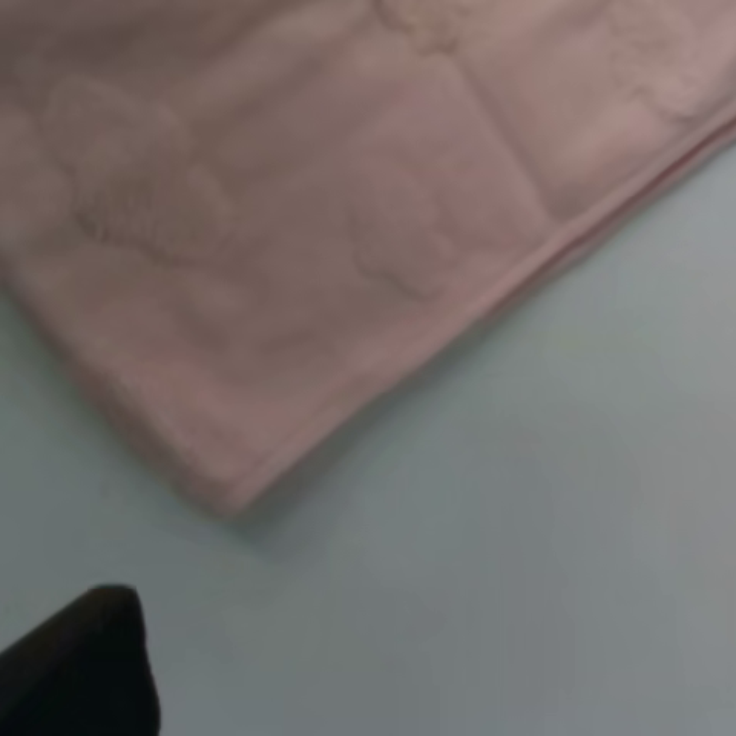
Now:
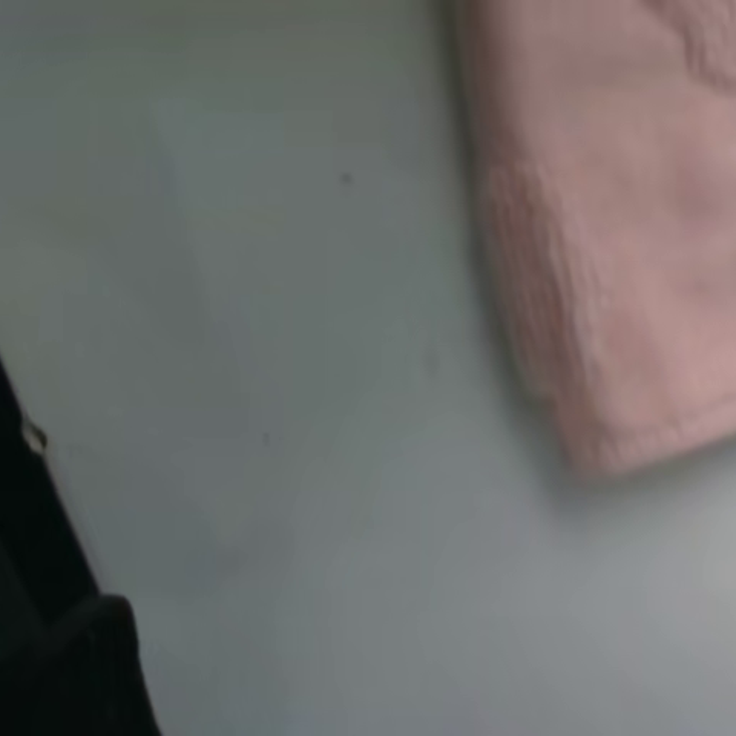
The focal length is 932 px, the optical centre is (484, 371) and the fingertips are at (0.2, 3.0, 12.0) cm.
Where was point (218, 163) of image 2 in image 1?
out of view
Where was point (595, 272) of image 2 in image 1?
[157, 396]
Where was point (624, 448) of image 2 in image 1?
[236, 491]
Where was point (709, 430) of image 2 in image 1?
[285, 458]
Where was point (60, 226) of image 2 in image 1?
out of view
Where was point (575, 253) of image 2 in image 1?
[136, 391]
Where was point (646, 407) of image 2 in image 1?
[236, 461]
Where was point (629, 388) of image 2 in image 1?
[217, 454]
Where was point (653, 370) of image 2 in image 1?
[230, 437]
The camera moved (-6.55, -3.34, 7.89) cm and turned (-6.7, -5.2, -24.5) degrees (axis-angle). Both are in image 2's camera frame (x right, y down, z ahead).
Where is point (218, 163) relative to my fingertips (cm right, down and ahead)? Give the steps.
Match in image 1: out of view, so can't triangulate
Estimated depth: about 15.5 cm
Right of the camera = (x - centre x) * depth / focal length = (218 - 484) * 15.5 / 932 = -4.4 cm
Down from the camera = (y - centre y) * depth / focal length = (163 - 371) * 15.5 / 932 = -3.5 cm
From the fingertips = (right, down, depth) - fingertips = (-4.4, -3.5, 15.5) - (0.2, 3.0, 12.0) = (-4.6, -6.5, 3.5) cm
Would the fingertips close on that exact spot? no
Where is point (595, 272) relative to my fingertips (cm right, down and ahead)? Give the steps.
Match in image 1: (157, 396)
Lens distortion: small
Without the rotation = (157, 396) rotated by (6.7, 5.2, 24.5) degrees = (285, 172)
Shift in x = 285 - 595 = -310 px
Pixels from centre = 285 - 484 = -199 px
Depth = (focal length * move right - pixels from centre * move ahead) / shift = (932 * (-6.55) - (-199) * 7.89) / (-310) = (-6104.6 - (-1570.11)) / (-310) = -4534.49 / (-310) = 14.6 cm
Right of the camera = (x - centre x) * depth / focal length = (595 - 484) * 14.6 / 932 = 1.7 cm
Down from the camera = (y - centre y) * depth / focal length = (272 - 371) * 14.6 / 932 = -1.6 cm
From the fingertips = (right, down, depth) - fingertips = (1.7, -1.6, 14.6) - (0.2, 3.0, 12.0) = (1.5, -4.6, 2.6) cm
Would the fingertips close on that exact spot? no
